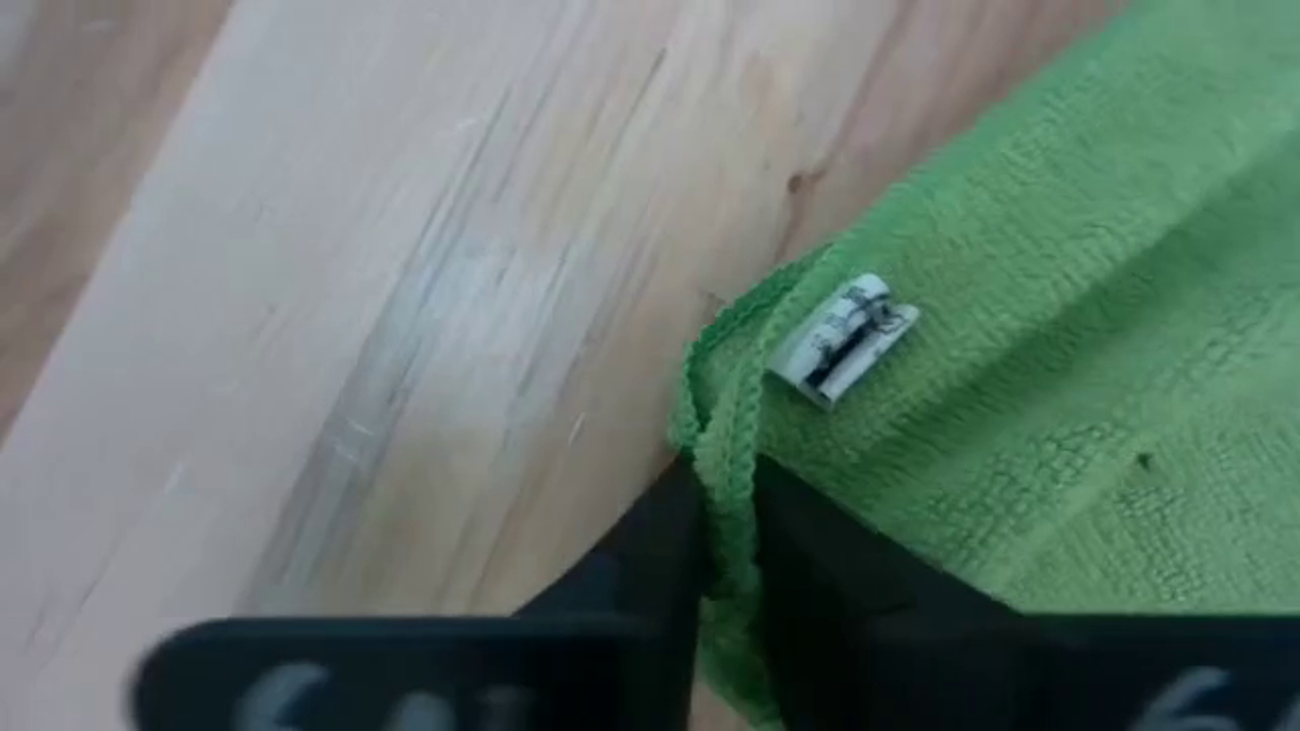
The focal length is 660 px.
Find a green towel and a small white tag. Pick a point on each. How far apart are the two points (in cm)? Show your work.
Green towel: at (1059, 443), depth ~ 10.2 cm
Small white tag: at (860, 323), depth ~ 10.2 cm
Offset across the image ~ 3.6 cm
Depth offset = 10.2 - 10.2 = 0.0 cm
Total distance = sqrt(offset across the image**2 + depth offset**2) = sqrt(3.6**2 + 0.0**2) = 3.6 cm
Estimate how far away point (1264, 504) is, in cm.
10.2
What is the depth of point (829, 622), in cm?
6.5
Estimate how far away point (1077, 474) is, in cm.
10.1
